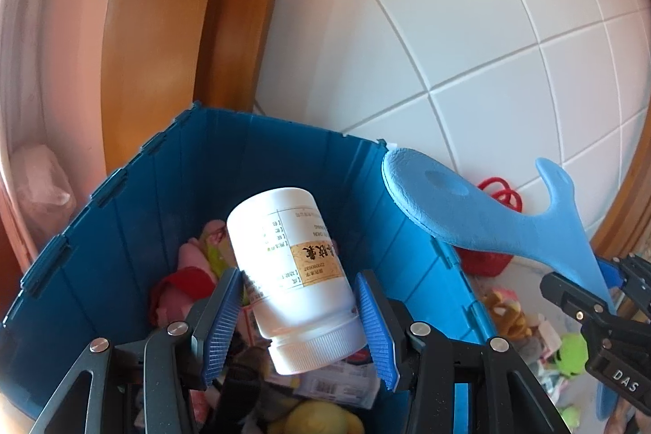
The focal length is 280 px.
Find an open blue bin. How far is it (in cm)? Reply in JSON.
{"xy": [134, 233], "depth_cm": 29.5}
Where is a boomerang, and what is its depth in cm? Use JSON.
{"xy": [463, 219], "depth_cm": 10.9}
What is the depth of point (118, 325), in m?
0.245
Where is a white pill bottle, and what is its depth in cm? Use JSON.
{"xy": [292, 278], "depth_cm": 10.5}
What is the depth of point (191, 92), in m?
0.549
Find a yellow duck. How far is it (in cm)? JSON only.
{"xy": [315, 427], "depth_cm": 22.4}
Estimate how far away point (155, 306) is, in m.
0.336
